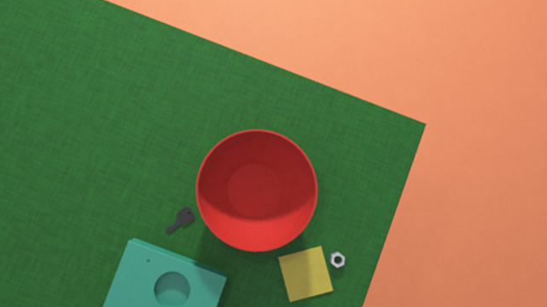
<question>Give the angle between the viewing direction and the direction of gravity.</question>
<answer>8°.</answer>
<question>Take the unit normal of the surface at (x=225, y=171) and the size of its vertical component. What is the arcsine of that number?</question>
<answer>42°.</answer>
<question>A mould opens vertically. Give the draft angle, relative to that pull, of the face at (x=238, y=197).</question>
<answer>90°.</answer>
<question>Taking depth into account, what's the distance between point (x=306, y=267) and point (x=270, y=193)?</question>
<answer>124 millimetres.</answer>
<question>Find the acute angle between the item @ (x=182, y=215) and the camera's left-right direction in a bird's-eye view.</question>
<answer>40°.</answer>
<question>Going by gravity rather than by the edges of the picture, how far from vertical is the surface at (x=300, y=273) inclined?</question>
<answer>90°.</answer>
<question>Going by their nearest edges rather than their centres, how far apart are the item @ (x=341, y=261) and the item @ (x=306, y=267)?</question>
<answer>7 millimetres.</answer>
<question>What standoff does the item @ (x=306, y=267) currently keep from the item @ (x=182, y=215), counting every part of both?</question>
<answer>140 millimetres.</answer>
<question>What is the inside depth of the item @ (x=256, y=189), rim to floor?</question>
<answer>74 millimetres.</answer>
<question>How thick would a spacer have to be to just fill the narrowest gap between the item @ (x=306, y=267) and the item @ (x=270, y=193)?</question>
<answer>49 millimetres.</answer>
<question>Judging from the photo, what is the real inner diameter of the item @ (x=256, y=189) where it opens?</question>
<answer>159 millimetres.</answer>
